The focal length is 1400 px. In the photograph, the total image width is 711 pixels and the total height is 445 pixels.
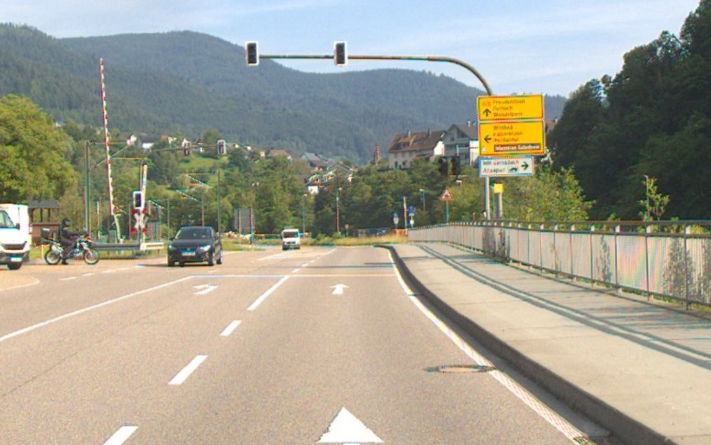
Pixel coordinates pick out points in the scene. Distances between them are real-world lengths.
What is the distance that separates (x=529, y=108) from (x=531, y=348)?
31.5m

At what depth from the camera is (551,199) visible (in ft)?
157

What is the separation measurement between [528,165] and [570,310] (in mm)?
25620

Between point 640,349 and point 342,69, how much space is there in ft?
107

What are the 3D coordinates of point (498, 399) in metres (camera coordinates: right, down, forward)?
(1.29, 1.53, 12.66)

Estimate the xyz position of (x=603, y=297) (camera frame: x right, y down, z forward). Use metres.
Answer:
(4.28, 1.24, 24.16)

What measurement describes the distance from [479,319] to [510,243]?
20497mm

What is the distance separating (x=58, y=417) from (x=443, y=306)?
47.4ft

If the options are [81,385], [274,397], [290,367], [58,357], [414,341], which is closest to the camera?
[274,397]

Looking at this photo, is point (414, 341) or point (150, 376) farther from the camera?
point (414, 341)

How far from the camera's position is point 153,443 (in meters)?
9.91

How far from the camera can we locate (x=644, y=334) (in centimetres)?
1659

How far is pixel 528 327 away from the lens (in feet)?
61.3

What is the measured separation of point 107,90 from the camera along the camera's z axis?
6585 cm

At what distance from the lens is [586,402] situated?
1153 cm

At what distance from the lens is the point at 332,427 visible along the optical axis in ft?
35.7

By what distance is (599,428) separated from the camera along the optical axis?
10.8 meters

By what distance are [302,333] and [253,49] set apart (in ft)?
89.9

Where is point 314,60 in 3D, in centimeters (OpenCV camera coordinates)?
(-139, -522, 4739)

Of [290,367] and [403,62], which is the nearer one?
[290,367]

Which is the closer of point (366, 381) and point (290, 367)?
point (366, 381)

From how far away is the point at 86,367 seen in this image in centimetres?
1557

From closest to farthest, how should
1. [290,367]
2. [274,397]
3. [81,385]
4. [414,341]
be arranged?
[274,397] < [81,385] < [290,367] < [414,341]
